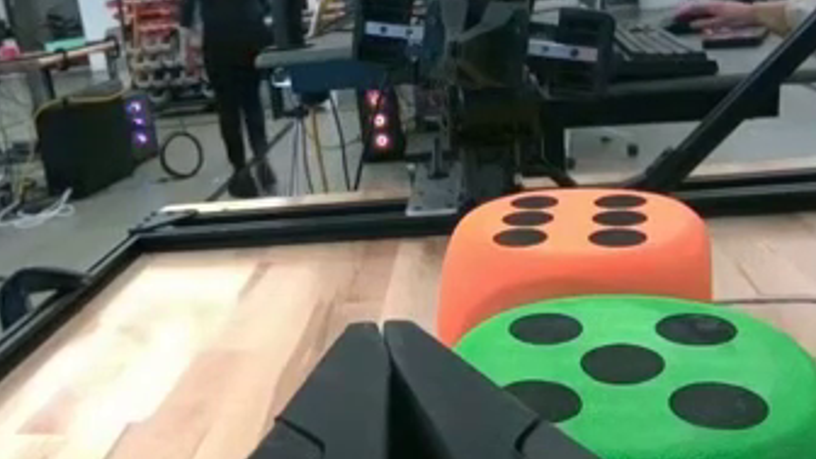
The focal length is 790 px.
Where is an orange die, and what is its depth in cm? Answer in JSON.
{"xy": [574, 241], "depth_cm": 23.7}
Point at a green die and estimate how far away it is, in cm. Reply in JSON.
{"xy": [664, 377], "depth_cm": 15.4}
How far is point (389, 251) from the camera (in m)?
0.737
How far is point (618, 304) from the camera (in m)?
0.187
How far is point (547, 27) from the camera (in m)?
0.568
